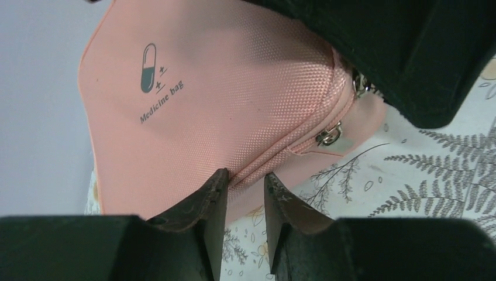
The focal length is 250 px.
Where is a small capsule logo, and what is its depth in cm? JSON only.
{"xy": [150, 49], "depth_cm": 19.9}
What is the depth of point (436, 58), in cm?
8.6
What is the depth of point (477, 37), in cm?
8.0
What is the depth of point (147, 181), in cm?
19.0
